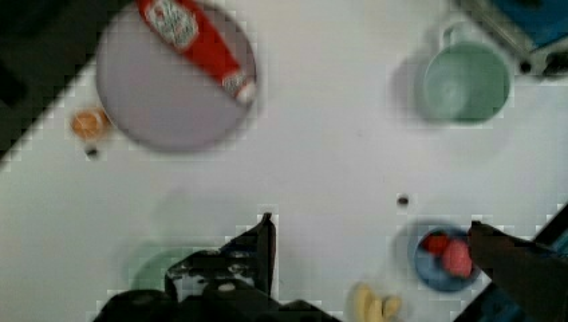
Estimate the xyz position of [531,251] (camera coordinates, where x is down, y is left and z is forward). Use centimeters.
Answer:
(3.0, -7.7, 13.3)

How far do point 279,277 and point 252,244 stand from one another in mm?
514

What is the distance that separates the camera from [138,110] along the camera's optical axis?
23.59 inches

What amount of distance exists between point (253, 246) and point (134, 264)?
55.3 centimetres

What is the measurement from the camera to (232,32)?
0.59 m

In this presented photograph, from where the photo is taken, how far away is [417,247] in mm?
619

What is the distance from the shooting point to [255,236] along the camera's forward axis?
0.449 feet

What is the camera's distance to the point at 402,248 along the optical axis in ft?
2.04

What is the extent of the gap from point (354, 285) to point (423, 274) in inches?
4.08

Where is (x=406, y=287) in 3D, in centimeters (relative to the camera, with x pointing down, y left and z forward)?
(19.7, -17.5, 62.3)

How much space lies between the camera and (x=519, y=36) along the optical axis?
1.928 feet

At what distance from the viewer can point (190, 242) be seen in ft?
2.03

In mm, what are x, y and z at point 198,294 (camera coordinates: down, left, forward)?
(35, 23, 105)

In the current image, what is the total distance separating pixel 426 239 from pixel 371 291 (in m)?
0.11

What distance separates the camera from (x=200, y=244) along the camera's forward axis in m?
0.62

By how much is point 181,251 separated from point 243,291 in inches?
21.60

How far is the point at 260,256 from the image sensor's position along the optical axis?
0.402 ft
